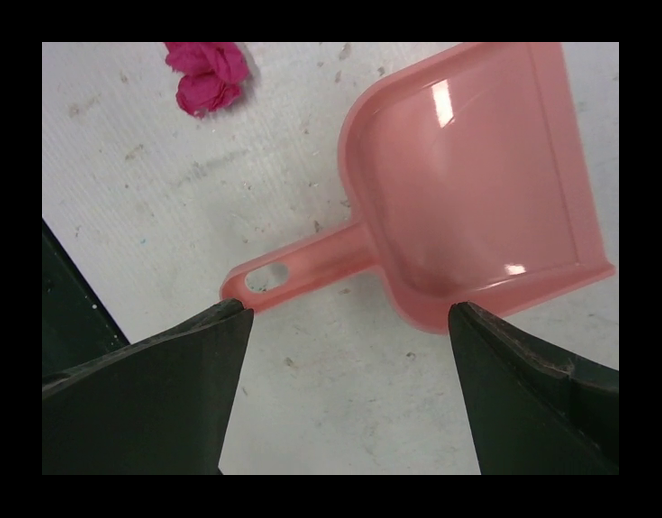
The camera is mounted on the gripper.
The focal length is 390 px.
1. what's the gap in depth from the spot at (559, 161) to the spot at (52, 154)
Roughly 1.3 inches.
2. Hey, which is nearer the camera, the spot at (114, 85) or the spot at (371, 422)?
The spot at (114, 85) is the nearer one.
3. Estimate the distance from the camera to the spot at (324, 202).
That's 8.9 inches.
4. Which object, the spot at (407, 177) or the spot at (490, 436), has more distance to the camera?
The spot at (407, 177) sits farther back.
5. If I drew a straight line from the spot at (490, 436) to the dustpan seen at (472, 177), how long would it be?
roughly 5.8 inches
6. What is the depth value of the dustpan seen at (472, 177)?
8.3 inches or so.
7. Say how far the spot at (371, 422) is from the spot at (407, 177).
Best guess: 6.9 inches.
